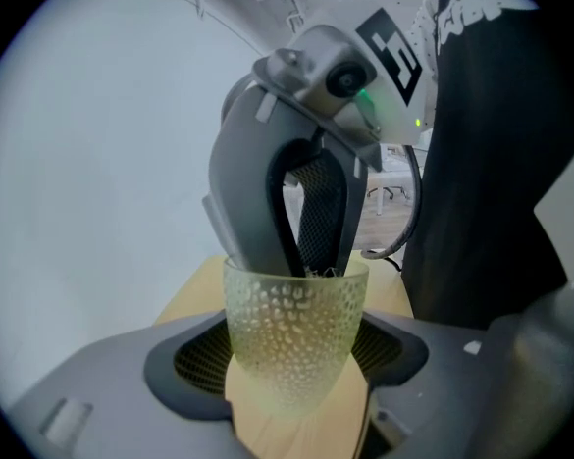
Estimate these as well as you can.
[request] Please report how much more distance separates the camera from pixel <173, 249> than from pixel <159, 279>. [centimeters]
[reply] 5.7
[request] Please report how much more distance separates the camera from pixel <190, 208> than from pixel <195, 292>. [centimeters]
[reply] 9.3
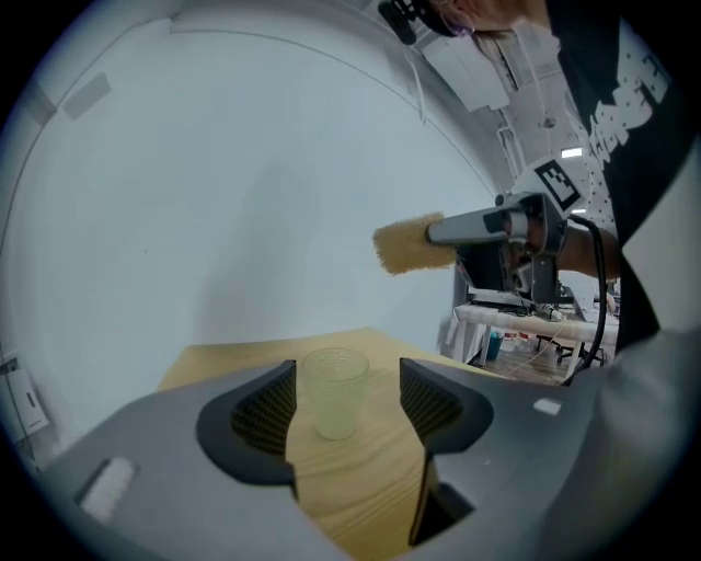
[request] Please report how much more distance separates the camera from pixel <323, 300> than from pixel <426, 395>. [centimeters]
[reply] 45.5
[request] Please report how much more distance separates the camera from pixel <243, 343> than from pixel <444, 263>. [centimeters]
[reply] 21.6
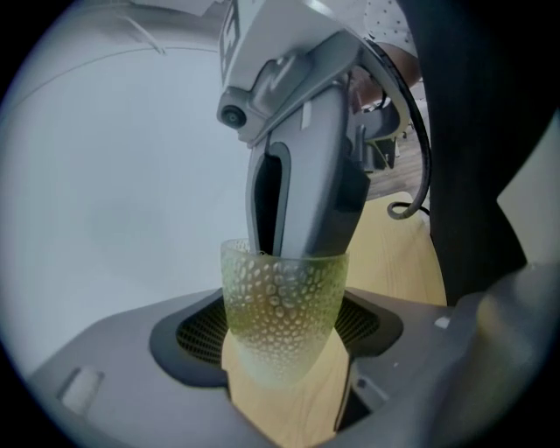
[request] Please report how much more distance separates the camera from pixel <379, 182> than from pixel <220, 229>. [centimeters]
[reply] 78.9
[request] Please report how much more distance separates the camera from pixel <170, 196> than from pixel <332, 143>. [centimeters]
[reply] 32.1
